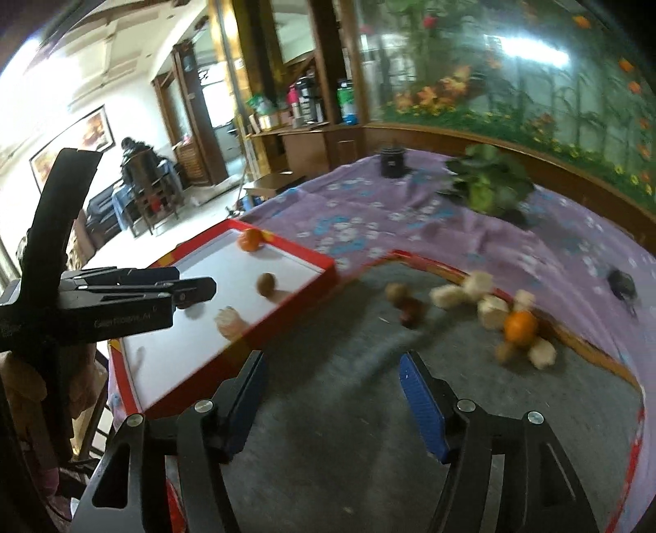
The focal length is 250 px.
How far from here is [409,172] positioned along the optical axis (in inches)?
19.50

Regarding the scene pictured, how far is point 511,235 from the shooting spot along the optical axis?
29.4 centimetres

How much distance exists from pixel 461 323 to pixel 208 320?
0.861ft

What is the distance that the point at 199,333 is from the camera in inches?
9.66

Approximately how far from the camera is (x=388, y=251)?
30.9 cm

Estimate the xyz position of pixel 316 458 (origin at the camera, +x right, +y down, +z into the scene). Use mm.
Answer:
(-10, 118, 152)

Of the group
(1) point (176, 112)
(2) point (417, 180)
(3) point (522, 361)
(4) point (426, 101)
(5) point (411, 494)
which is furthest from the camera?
(1) point (176, 112)

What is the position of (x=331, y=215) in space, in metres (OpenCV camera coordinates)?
(0.002, -0.125, 0.405)

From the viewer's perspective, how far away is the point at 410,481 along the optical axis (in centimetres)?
13.0

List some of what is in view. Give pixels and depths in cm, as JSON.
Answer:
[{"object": "grey mat", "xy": [349, 369], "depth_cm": 20.3}, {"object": "tray", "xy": [287, 320], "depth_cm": 23.9}]

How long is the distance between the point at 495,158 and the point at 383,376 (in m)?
0.349

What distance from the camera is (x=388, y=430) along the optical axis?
16.1 cm

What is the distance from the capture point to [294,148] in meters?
1.543

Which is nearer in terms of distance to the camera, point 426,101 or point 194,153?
point 426,101

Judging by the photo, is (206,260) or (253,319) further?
(206,260)

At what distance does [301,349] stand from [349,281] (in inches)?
3.70

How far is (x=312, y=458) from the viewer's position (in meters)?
0.152

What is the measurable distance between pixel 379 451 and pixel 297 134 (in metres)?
1.746
